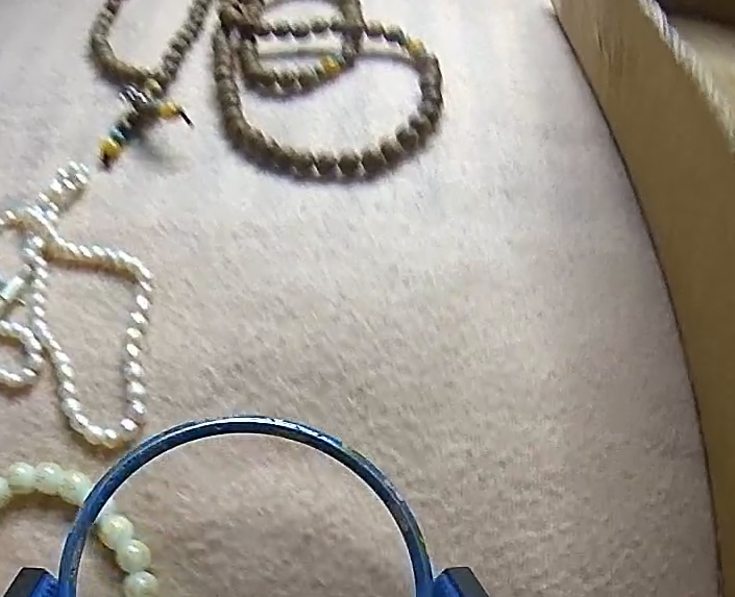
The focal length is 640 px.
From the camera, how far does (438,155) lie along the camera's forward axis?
0.188 m

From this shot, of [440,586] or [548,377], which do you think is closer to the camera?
[440,586]

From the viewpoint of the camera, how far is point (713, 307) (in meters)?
0.132

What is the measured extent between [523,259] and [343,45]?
0.102m

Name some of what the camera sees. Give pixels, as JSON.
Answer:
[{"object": "pearl necklace", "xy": [135, 322]}, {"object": "thin blue bangle", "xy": [249, 426]}]

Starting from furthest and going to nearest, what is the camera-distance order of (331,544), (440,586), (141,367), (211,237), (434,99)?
(434,99)
(211,237)
(141,367)
(331,544)
(440,586)

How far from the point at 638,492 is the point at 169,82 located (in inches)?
7.50

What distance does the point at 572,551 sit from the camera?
0.428 feet

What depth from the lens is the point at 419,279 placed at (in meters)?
0.165

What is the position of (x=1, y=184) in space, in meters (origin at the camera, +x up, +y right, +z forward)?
(0.042, -0.118, 0.186)

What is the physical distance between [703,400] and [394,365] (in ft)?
0.256

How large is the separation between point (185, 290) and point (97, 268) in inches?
1.11

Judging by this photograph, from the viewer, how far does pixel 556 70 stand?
0.699 feet

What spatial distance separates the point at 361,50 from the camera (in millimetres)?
215

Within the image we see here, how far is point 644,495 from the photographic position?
0.137 m

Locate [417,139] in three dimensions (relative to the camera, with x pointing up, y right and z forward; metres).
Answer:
(0.048, 0.016, 0.188)

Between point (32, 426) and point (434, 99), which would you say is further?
point (434, 99)

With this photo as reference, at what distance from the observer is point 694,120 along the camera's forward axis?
0.124 m
